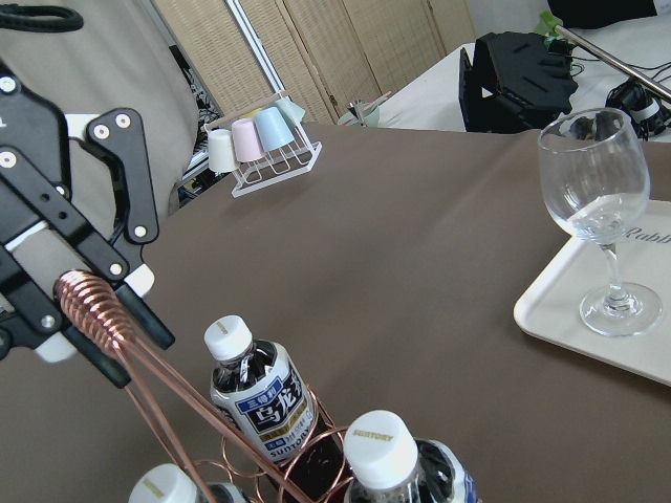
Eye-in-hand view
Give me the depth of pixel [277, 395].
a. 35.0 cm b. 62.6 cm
a
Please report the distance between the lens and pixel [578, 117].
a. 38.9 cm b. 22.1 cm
a
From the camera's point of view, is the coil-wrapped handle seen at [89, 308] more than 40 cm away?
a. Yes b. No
b
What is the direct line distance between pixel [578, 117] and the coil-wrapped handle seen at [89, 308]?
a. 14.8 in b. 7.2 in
a
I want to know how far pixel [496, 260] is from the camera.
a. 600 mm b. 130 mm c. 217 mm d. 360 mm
a
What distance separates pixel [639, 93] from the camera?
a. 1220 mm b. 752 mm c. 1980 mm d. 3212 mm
b
